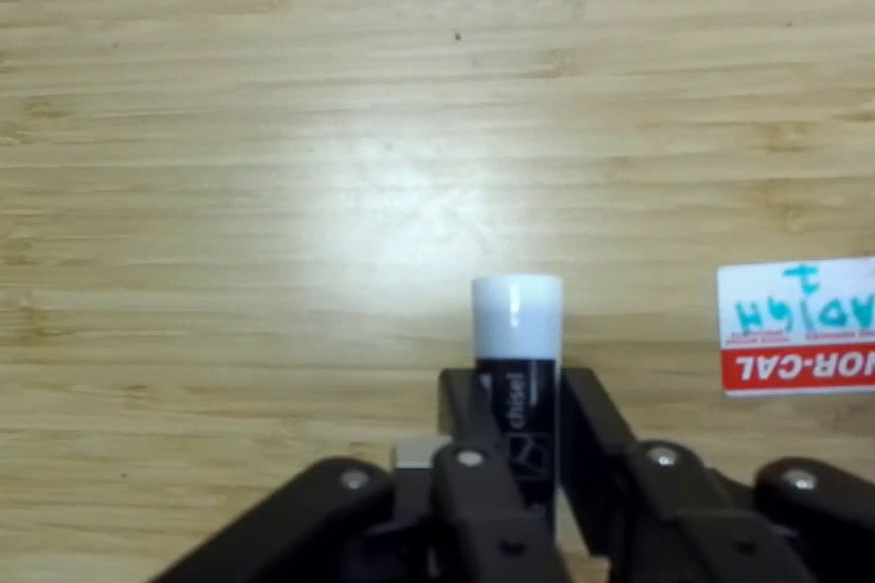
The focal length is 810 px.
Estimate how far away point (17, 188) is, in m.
0.263
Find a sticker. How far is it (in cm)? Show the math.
Position in the image: (816, 315)
Opposite edges: (813, 261), (819, 392)
Size in the image = sqrt((819 - 813)^2 + (392 - 261)^2) = 131 px
Actual size ≈ 3.7 cm
Depth = focal length * actual size / size in the image = 810 * 3.7 / 131 = 22.9 cm
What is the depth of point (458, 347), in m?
0.245
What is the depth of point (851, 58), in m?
0.224
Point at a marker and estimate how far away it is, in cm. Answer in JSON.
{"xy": [517, 302], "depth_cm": 16.9}
